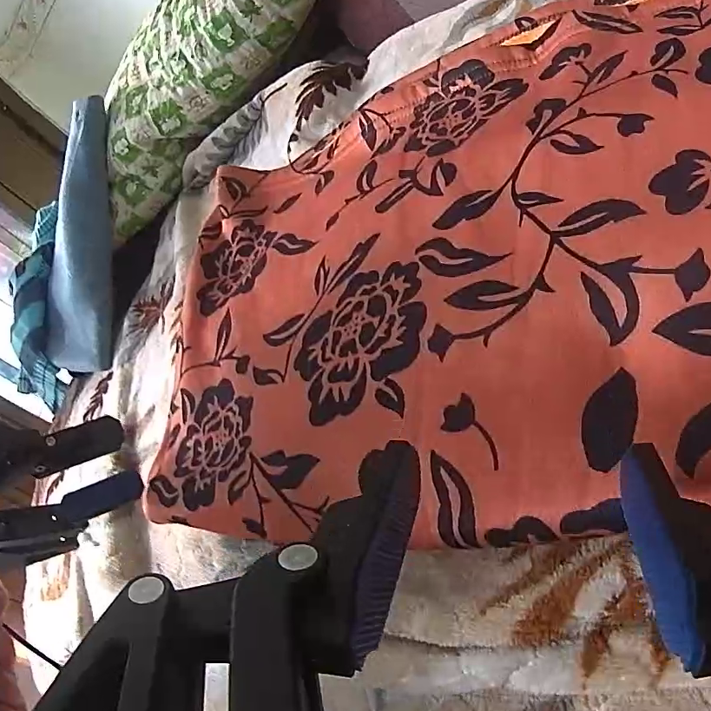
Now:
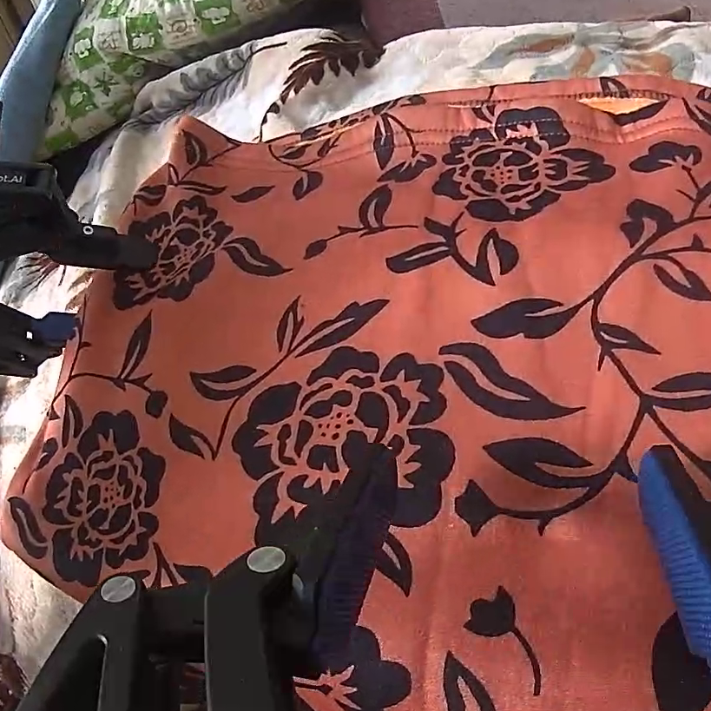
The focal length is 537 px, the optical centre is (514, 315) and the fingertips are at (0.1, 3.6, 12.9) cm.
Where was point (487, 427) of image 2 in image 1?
[446, 286]
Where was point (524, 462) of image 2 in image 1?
[471, 299]
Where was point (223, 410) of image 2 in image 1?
[286, 348]
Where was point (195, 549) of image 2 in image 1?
[275, 443]
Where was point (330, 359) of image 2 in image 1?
[348, 286]
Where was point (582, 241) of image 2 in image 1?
[499, 143]
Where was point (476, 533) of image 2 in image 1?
[442, 359]
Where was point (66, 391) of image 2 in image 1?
[181, 385]
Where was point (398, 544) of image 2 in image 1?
[394, 384]
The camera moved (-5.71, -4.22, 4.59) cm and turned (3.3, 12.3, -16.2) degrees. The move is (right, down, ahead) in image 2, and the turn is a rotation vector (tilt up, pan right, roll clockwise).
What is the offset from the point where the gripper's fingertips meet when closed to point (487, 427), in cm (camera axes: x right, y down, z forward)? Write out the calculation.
Same point in image 1: (446, 286)
Lens distortion: small
Without the rotation = (446, 286) rotated by (-3.3, -12.3, 16.2) degrees = (333, 281)
Disparity in x = 333 - 487 = -154 px
Pixels from centre = 333 - 514 = -181 px
Depth = (focal length * move right - pixels from centre * move ahead) / disparity = (537 * (-5.71) - (-181) * 4.59) / (-154) = (-3066.27 - (-830.79)) / (-154) = -2235.48 / (-154) = 14.5 cm
Right of the camera = (x - centre x) * depth / focal length = (487 - 514) * 14.5 / 537 = -0.7 cm
Down from the camera = (y - centre y) * depth / focal length = (427 - 315) * 14.5 / 537 = 3.0 cm
Offset = (right, down, depth) - fingertips = (-0.7, 3.0, 14.5) - (0.1, 3.6, 12.9) = (-0.8, -0.6, 1.6) cm
Would closing now pinch that exact spot? no
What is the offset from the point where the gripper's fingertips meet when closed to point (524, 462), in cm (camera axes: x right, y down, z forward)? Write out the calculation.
Same point in image 1: (471, 299)
Lens distortion: small
Without the rotation = (471, 299) rotated by (-3.3, -12.3, 16.2) degrees = (355, 301)
Disparity in x = 355 - 524 = -169 px
Pixels from centre = 355 - 514 = -159 px
Depth = (focal length * move right - pixels from centre * move ahead) / disparity = (537 * (-5.71) - (-159) * 4.59) / (-169) = (-3066.27 - (-729.81)) / (-169) = -2336.46 / (-169) = 13.8 cm
Right of the camera = (x - centre x) * depth / focal length = (524 - 514) * 13.8 / 537 = 0.3 cm
Down from the camera = (y - centre y) * depth / focal length = (462 - 315) * 13.8 / 537 = 3.8 cm
Offset = (right, down, depth) - fingertips = (0.3, 3.8, 13.8) - (0.1, 3.6, 12.9) = (0.2, 0.2, 0.9) cm
Would closing now pinch that exact spot? maybe
